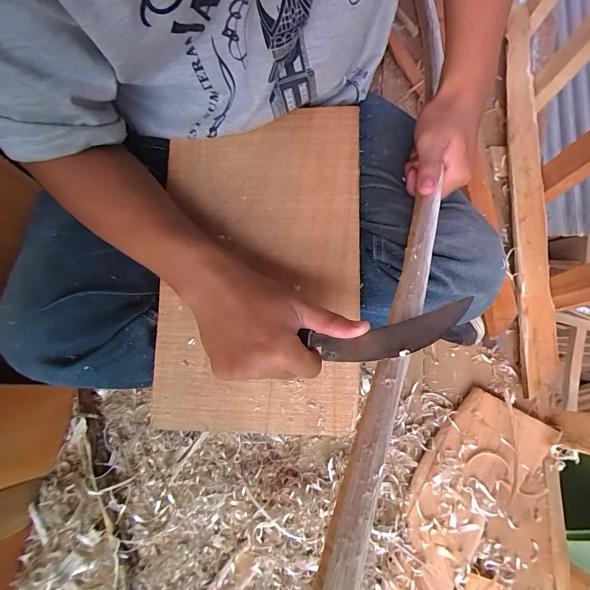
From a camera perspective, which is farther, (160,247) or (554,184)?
(554,184)

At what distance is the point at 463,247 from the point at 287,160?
0.630 feet

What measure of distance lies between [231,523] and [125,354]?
0.283 m

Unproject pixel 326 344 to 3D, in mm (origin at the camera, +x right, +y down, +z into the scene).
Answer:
(23, 37, 237)

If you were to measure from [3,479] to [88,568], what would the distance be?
0.523 feet

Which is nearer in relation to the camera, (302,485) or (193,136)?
(193,136)

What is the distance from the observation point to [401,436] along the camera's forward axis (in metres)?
0.451

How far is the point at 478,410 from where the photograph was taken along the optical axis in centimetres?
45.8

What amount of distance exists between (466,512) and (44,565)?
1.783ft

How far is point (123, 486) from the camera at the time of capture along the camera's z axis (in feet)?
1.383

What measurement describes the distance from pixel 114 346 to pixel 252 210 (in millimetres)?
187

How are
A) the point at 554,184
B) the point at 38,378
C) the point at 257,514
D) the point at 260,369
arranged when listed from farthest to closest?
the point at 554,184 > the point at 257,514 > the point at 38,378 > the point at 260,369

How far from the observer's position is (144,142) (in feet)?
1.230

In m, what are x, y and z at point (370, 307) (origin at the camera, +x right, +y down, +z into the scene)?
(0.076, 0.013, 0.321)

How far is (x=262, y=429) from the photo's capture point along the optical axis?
0.964 ft

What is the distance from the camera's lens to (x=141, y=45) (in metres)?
0.222

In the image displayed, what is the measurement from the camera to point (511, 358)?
493 millimetres

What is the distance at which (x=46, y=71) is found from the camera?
0.713 feet

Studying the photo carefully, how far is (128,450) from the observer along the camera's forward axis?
1.430ft

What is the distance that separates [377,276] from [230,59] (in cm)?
23.4

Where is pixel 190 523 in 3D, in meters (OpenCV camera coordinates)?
(-0.139, 0.305, 0.423)

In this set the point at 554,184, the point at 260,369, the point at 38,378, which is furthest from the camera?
the point at 554,184

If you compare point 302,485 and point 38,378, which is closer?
point 38,378
